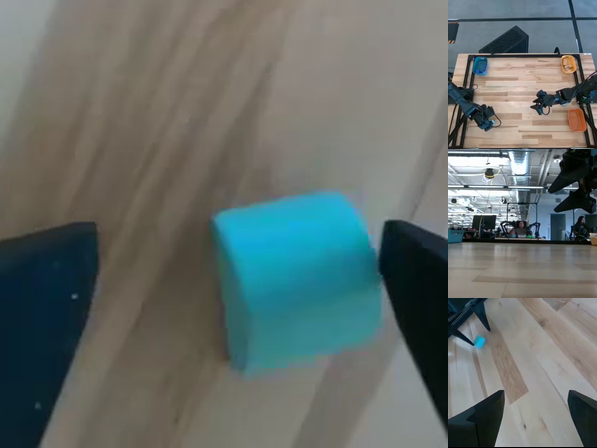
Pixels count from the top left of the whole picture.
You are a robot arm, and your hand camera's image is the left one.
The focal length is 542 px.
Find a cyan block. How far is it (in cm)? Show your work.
Position in the image: (296, 276)
Edge pixels: (282, 199), (312, 360)
Span in pixels = √((312 - 282)² + (360 - 199)²) = 164 px
Real span ≈ 3.4 cm
Depth = focal length · real span / span in pixels = 542 · 3.4 / 164 = 11.2 cm
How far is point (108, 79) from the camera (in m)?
0.112
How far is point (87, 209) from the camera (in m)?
0.113
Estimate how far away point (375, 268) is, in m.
0.110
